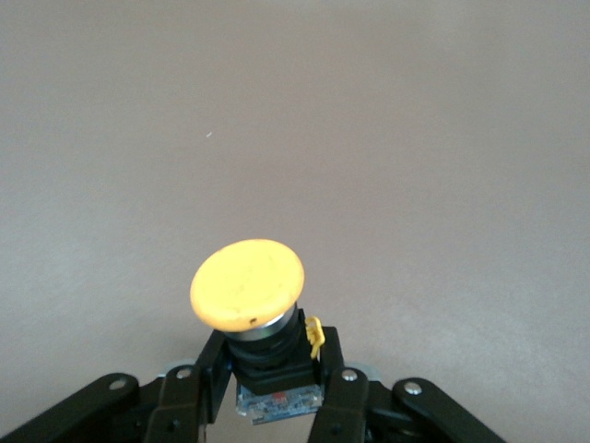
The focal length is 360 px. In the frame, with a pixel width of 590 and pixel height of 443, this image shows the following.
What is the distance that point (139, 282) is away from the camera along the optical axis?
0.853 ft

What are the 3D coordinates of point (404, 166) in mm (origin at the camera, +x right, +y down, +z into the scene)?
(90, -50, 301)

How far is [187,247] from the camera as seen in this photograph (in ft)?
0.89

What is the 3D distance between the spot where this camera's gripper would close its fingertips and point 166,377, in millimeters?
60

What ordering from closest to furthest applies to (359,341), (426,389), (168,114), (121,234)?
(426,389) < (359,341) < (121,234) < (168,114)

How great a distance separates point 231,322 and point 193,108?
26.8 centimetres

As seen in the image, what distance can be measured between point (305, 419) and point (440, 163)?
0.736 feet

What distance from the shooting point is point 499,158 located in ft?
1.00

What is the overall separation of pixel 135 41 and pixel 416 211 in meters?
0.32

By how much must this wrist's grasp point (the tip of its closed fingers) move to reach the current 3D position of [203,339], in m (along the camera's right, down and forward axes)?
(-0.055, 0.016, 0.081)

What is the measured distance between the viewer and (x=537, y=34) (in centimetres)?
36.5

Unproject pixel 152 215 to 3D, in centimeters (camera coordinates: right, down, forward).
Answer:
(-11.5, -0.8, 28.1)

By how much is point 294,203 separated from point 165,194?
10.5 centimetres

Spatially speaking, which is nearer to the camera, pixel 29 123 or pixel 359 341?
pixel 359 341

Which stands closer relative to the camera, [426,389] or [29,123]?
[426,389]

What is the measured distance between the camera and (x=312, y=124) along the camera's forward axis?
1.042 feet

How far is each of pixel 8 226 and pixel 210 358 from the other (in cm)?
24.6

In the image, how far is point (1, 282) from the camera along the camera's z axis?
25.9cm

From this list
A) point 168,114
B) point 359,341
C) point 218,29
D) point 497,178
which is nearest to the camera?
point 359,341

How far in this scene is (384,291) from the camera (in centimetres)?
26.0

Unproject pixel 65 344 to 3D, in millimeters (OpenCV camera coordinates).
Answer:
(-159, 81, 242)

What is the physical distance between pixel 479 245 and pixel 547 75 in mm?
202

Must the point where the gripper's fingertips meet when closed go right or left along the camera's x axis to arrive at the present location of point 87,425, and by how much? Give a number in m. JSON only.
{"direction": "left", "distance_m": 0.045}

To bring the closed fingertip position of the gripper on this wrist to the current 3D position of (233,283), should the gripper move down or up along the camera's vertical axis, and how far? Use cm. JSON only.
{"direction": "up", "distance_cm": 4.4}

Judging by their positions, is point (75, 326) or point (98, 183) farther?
point (98, 183)

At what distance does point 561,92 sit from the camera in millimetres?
335

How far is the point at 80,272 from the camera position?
0.860ft
